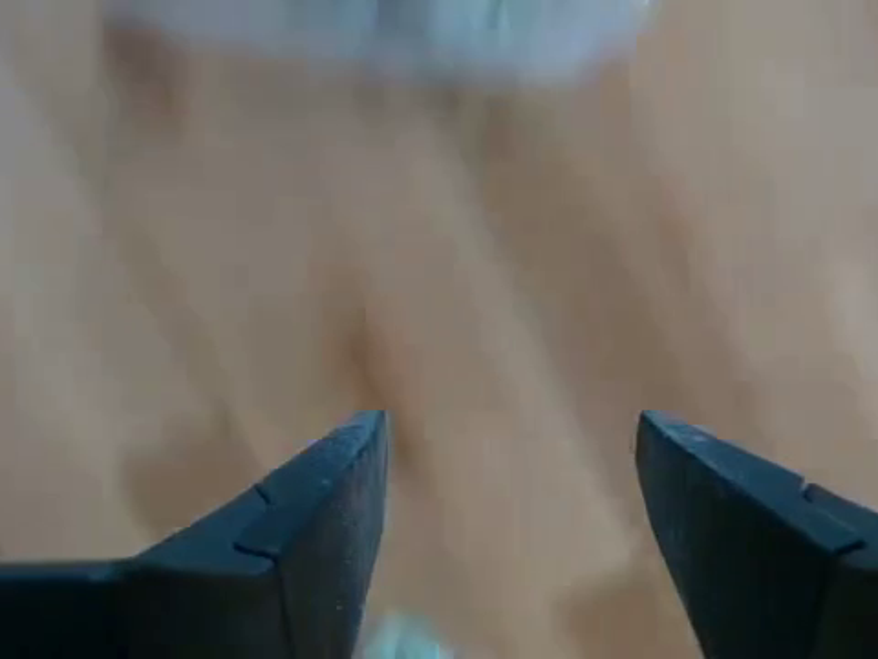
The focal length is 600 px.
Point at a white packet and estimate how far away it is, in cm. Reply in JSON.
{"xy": [536, 39], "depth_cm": 16.7}
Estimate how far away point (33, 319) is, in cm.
17.1
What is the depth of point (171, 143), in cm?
16.7
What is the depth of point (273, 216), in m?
0.170
